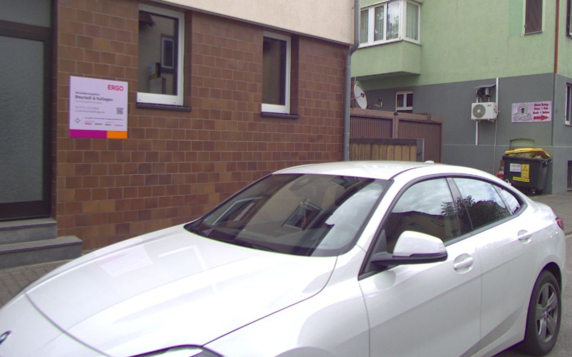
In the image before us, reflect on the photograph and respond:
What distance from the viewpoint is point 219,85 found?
268 inches

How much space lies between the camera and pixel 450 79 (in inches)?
716

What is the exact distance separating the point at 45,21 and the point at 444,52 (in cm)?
1606

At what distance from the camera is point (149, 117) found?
6.14 metres

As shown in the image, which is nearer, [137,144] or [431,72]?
[137,144]

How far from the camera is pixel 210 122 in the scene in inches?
266

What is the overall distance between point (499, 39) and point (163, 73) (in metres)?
13.9

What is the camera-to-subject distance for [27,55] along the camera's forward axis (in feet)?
17.5

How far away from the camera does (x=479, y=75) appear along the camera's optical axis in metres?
17.3

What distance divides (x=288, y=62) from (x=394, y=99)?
13148mm

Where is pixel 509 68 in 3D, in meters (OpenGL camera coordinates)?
(7.93, 3.74, -16.46)

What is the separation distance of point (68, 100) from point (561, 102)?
1576cm

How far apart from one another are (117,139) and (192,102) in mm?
1185

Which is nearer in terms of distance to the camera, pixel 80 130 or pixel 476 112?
pixel 80 130

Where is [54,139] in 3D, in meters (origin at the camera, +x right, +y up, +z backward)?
(-2.77, 0.45, -5.57)

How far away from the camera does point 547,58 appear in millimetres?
15510

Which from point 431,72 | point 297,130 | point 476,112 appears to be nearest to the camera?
point 297,130

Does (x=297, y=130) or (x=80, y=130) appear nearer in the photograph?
(x=80, y=130)

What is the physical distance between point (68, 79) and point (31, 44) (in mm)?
564

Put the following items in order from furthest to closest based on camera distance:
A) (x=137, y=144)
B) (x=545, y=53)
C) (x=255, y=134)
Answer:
(x=545, y=53), (x=255, y=134), (x=137, y=144)

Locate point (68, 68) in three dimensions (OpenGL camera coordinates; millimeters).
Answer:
(-2559, 1254, -5436)

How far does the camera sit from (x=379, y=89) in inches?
817

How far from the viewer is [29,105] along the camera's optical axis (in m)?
5.43
